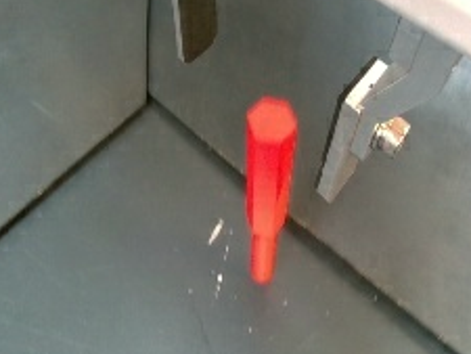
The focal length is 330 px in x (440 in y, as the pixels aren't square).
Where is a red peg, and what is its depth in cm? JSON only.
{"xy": [271, 124], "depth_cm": 14.5}
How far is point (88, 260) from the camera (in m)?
0.226
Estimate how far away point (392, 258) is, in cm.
20.0
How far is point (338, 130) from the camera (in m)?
0.116
